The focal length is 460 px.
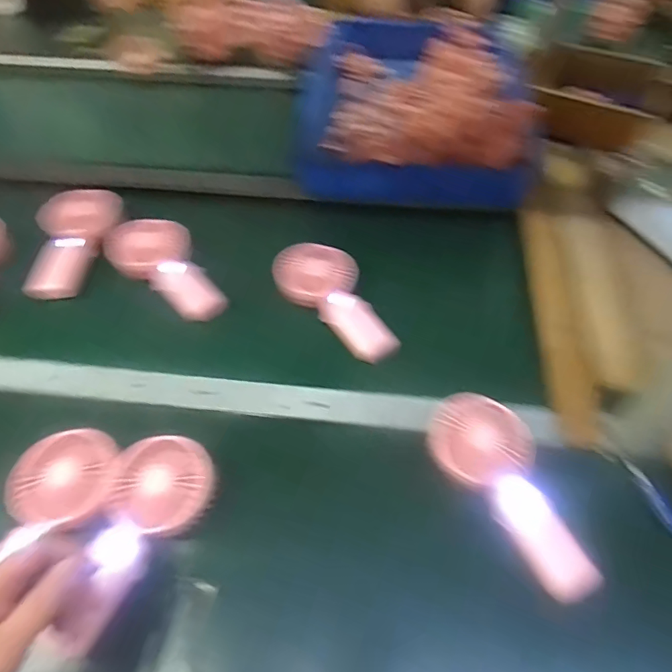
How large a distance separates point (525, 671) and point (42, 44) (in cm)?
179.0

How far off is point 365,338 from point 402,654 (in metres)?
0.463

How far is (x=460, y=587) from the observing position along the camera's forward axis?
671 mm

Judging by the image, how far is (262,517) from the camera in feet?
2.512

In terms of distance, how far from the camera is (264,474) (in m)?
0.785

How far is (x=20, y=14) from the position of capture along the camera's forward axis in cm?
122.3

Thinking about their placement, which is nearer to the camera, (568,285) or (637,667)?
(637,667)

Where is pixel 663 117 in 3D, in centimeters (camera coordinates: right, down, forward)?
(53.2, -35.4, 75.4)

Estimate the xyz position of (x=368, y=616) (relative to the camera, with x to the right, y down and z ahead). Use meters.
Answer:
(0.048, 0.420, 0.695)

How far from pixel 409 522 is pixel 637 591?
31.4 cm

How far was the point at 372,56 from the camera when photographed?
3.023 ft

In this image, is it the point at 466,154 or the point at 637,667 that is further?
the point at 466,154

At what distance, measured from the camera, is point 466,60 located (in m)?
0.911

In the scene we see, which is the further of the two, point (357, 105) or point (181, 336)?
point (357, 105)

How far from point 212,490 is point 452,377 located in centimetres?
48.8

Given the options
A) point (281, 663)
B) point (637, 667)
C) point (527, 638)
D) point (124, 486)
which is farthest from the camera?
point (281, 663)

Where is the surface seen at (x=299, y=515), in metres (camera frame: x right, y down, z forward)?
(-0.061, 0.299, 0.772)

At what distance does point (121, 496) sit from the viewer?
42.2 centimetres

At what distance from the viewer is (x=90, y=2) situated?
125.9 centimetres

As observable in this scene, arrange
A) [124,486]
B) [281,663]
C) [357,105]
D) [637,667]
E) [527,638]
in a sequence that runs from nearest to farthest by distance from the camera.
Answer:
[124,486] < [637,667] < [527,638] < [281,663] < [357,105]

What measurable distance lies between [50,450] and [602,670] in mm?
632

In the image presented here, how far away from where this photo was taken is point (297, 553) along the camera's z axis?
749 millimetres

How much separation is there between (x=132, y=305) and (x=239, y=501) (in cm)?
35.7
